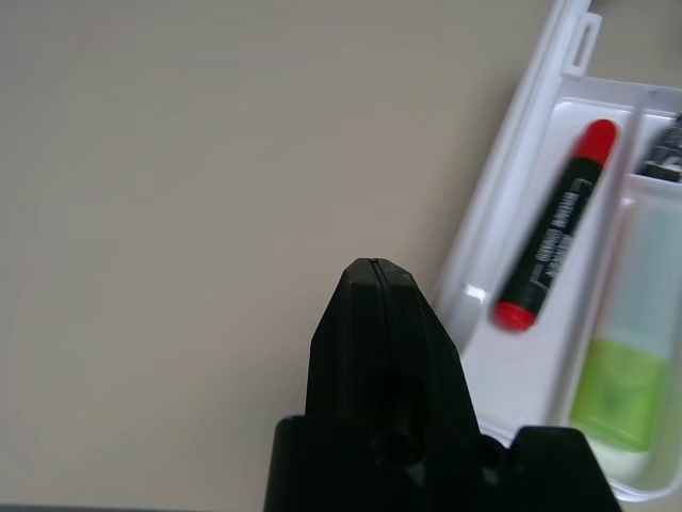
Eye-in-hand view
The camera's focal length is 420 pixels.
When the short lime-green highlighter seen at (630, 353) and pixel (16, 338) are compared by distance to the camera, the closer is the short lime-green highlighter seen at (630, 353).
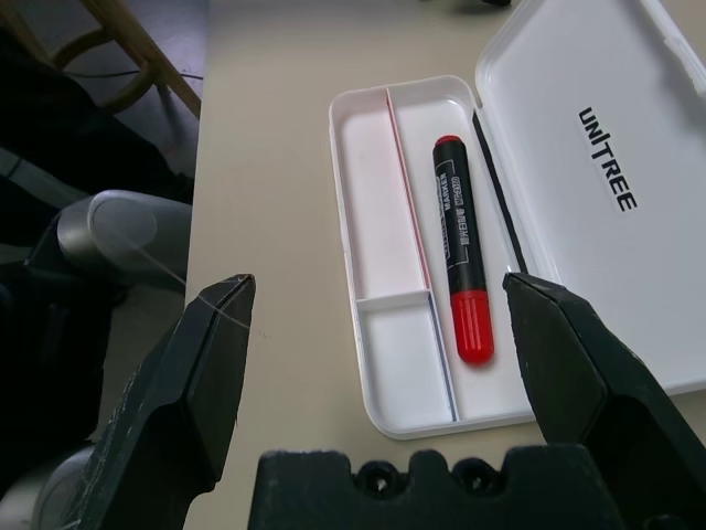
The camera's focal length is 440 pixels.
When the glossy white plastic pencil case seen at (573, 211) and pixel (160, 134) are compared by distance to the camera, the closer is the glossy white plastic pencil case seen at (573, 211).
